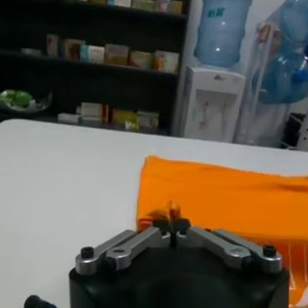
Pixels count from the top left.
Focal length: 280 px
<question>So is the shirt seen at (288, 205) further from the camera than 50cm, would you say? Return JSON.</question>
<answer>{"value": false}</answer>
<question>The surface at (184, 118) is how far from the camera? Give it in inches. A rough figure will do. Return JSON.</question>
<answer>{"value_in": 65}</answer>
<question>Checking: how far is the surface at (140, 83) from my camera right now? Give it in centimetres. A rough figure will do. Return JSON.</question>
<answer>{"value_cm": 188}</answer>
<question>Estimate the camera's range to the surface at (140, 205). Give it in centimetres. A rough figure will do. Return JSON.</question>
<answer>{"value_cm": 34}</answer>
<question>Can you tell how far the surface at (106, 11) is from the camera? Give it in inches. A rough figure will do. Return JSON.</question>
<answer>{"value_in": 66}</answer>
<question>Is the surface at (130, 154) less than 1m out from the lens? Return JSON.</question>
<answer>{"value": true}</answer>
